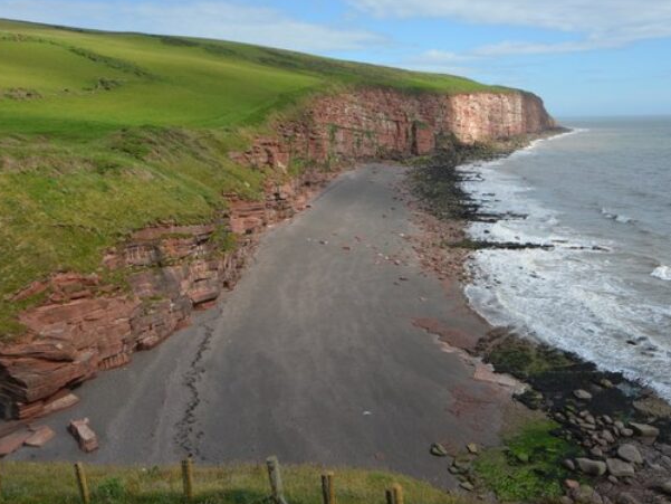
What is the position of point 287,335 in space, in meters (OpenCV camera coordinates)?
(-2.04, 3.57, 23.96)

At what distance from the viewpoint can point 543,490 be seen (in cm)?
1537

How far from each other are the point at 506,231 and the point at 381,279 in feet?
55.9

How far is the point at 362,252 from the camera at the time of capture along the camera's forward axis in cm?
3622

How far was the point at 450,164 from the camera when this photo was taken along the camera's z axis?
258 feet

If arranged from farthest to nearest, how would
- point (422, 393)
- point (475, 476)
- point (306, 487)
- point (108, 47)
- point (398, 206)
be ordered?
point (108, 47) → point (398, 206) → point (422, 393) → point (475, 476) → point (306, 487)

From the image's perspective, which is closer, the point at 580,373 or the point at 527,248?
the point at 580,373

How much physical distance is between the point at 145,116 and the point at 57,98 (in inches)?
278

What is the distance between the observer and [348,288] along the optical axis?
97.4ft

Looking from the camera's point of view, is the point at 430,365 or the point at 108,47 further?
the point at 108,47

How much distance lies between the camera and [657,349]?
75.5ft

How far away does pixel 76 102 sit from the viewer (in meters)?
42.5

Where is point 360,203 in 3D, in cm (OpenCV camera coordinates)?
(220, -428, 4984)

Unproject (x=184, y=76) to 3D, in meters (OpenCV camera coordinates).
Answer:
(-15.74, -18.34, 59.00)

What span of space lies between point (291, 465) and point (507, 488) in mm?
6017

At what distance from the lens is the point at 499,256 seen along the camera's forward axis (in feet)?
121

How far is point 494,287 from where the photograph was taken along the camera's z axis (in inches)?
1218

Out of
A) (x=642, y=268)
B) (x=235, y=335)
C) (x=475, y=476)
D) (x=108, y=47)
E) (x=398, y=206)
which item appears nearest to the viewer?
(x=475, y=476)

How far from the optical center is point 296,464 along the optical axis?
1617 cm

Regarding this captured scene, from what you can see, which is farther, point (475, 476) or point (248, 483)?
point (475, 476)

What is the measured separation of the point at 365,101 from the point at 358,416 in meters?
57.9

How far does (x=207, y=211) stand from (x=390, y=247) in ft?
48.8

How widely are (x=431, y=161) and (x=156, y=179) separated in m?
57.5
